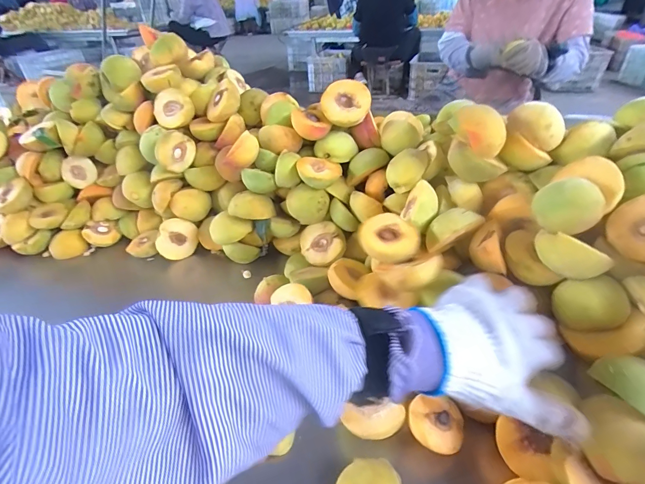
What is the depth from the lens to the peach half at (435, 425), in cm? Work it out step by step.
Edges: (440, 396), (440, 454)
Physical span across the view ≈ 5.5 cm
Span in pixels = 454 − 396 = 58 px
Focal length ≈ 360 px
Distance = focal length × physical span / span in pixels = 360 × 5.5 / 58 = 34.1 cm
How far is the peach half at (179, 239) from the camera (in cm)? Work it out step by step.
Edges: (155, 241), (198, 240)
Physical span across the view ≈ 7.2 cm
Span in pixels = √((198 − 155)² + (241 − 240)²) = 43 px
Distance = focal length × physical span / span in pixels = 360 × 7.2 / 43 = 60.3 cm
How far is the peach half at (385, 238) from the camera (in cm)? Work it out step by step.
Edges: (357, 238), (420, 238)
Physical span across the view ≈ 7.2 cm
Span in pixels = 420 − 357 = 63 px
Distance = focal length × physical span / span in pixels = 360 × 7.2 / 63 = 41.1 cm
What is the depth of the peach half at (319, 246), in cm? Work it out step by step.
Edges: (299, 243), (345, 243)
Physical span across the view ≈ 6.9 cm
Span in pixels = 345 − 299 = 46 px
Distance = focal length × physical span / span in pixels = 360 × 6.9 / 46 = 54.0 cm
